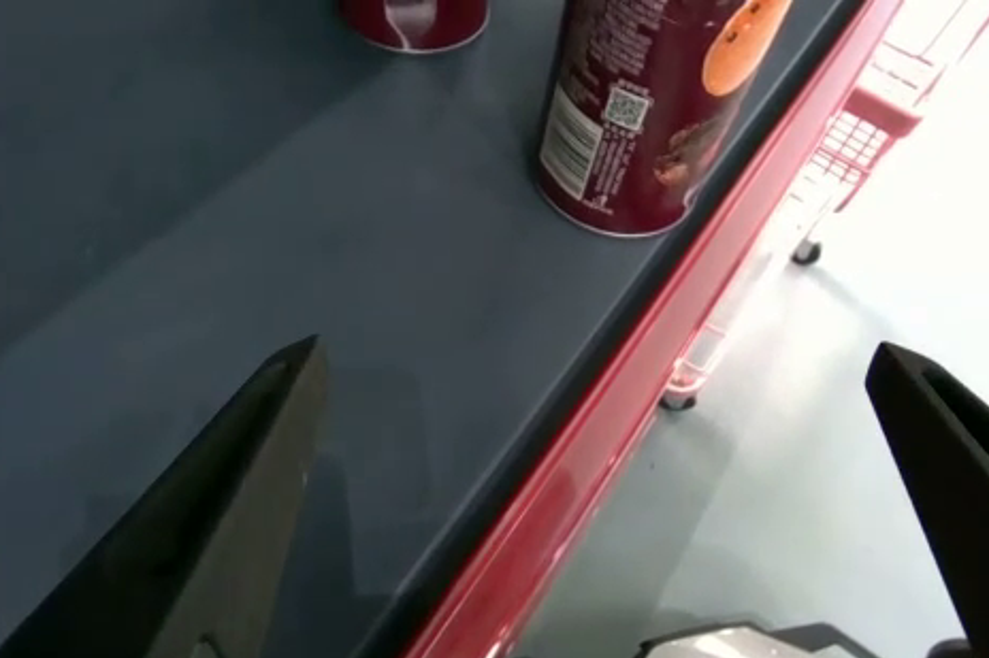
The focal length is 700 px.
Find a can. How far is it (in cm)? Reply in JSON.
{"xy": [659, 62], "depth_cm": 19.9}
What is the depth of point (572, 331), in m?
0.238
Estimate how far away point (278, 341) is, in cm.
22.0
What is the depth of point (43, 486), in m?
0.189
